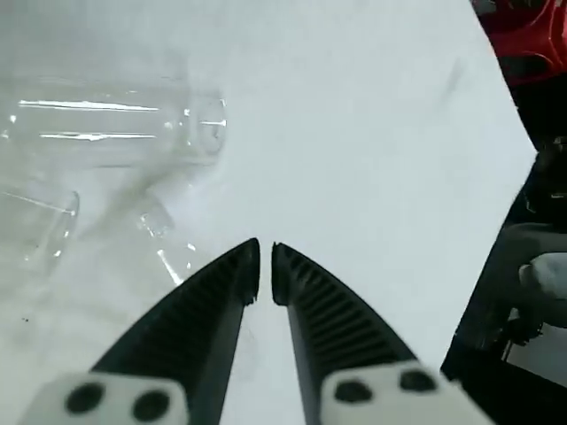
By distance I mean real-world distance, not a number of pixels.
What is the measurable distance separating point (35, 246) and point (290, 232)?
0.14 meters

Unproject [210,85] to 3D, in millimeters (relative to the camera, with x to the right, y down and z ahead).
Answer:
(-45, -70, 220)

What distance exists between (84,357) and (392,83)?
26.1cm

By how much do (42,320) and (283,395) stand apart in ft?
0.51

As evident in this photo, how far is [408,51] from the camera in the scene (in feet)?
0.98

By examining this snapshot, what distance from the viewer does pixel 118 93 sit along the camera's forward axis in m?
0.20

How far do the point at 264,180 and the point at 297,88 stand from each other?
0.06 m

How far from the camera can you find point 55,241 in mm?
186

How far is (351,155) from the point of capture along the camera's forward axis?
28.0cm

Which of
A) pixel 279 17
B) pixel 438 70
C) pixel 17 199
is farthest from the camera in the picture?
pixel 438 70

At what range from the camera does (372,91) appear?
0.932 ft

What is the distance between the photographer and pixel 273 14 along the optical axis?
0.770 ft

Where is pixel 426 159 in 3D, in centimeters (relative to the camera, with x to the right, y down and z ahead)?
(10.9, -4.3, 32.5)

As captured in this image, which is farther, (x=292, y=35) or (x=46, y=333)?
(x=292, y=35)

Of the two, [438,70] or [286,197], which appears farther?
[438,70]

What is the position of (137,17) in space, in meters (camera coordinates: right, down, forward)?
(-0.075, -0.096, 0.195)

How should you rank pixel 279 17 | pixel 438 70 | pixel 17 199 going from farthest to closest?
pixel 438 70
pixel 279 17
pixel 17 199

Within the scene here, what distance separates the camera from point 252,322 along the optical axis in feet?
0.82

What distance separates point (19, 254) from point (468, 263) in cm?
34.8

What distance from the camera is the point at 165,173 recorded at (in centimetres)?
21.1

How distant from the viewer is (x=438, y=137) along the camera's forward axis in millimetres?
330

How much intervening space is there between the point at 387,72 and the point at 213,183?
0.512 feet
